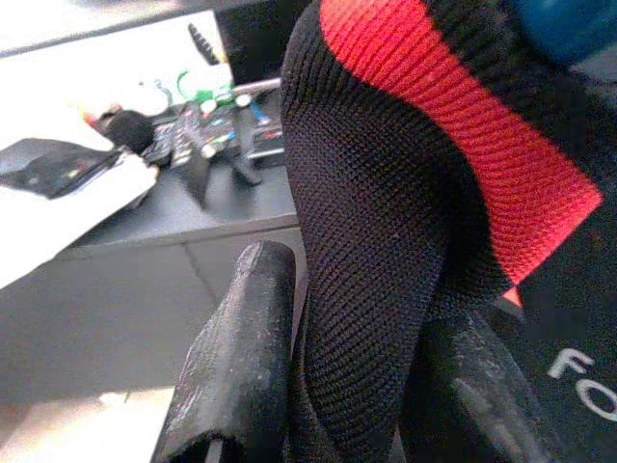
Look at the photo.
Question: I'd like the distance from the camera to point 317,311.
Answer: 0.060 meters.

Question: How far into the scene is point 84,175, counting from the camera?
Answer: 0.475 meters.

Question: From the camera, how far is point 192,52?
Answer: 0.672 meters.

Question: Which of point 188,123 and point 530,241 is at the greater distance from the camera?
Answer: Point 188,123.

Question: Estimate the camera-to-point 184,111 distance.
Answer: 0.697 meters.

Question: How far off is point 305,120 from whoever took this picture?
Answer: 0.063 meters.

